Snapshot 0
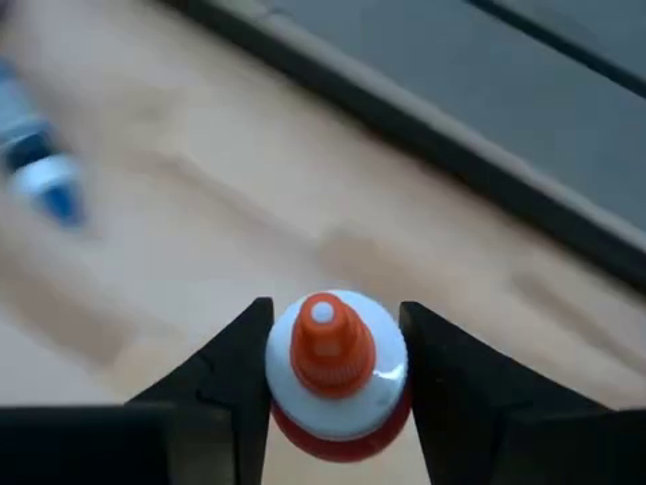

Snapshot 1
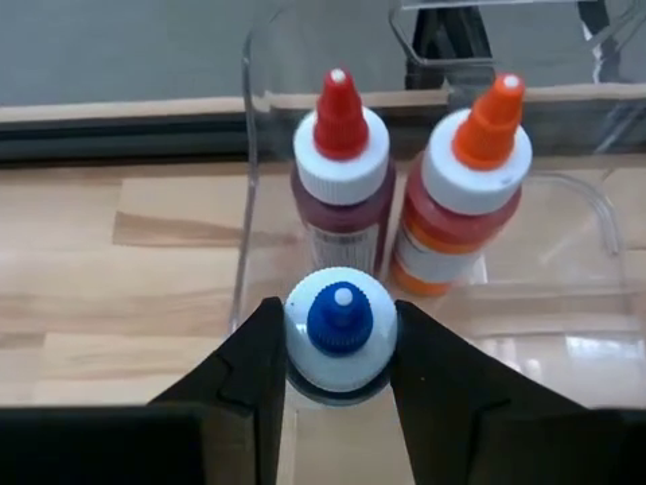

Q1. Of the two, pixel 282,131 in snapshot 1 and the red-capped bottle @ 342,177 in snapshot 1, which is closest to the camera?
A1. The red-capped bottle @ 342,177 in snapshot 1

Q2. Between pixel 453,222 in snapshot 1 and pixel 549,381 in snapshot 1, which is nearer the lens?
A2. Pixel 453,222 in snapshot 1

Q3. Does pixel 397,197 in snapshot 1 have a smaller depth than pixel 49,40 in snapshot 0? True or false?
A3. True

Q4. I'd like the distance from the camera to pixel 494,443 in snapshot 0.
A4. 6.2 cm

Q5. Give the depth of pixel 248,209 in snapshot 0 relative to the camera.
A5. 27.5 cm

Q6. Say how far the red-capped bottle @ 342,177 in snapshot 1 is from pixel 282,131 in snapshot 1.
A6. 12.3 cm

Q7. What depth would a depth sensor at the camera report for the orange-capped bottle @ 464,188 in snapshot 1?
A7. 12.0 cm

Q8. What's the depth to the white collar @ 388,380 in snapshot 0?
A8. 8.3 cm

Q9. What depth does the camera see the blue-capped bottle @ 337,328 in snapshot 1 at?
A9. 8.9 cm

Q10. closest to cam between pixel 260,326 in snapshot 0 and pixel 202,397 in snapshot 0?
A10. Pixel 202,397 in snapshot 0

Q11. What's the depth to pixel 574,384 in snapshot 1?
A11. 19.4 cm

